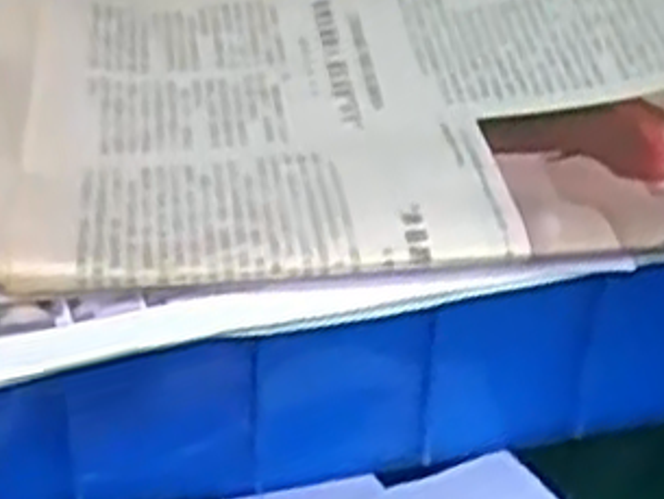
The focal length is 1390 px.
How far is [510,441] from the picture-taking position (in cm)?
45.4

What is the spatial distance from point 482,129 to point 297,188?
63 millimetres

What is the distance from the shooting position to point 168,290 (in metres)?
0.366

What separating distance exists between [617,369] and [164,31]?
0.650ft

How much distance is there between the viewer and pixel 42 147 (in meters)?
0.404

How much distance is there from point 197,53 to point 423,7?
0.077 meters

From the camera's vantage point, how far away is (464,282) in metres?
0.373

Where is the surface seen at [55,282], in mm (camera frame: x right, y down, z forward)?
(-71, 9, 365)

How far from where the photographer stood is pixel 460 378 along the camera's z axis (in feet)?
1.361

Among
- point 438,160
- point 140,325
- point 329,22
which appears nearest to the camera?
point 140,325

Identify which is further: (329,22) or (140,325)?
(329,22)

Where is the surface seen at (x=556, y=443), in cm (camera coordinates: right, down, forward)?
(7.5, 6.5, 46.0)

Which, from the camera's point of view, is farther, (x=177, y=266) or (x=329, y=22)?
(x=329, y=22)

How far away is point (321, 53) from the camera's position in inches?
18.20

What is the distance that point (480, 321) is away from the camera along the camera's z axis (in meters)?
0.390

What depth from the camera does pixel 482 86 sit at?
1.429ft

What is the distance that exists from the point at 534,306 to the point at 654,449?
10.2cm

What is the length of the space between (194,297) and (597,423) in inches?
6.30

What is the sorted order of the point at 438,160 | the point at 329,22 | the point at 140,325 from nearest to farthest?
the point at 140,325, the point at 438,160, the point at 329,22

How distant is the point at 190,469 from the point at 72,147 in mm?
116

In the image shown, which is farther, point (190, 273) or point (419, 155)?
point (419, 155)

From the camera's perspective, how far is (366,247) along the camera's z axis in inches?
14.29

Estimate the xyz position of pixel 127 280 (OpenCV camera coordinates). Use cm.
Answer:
(-5.3, 0.8, 36.4)
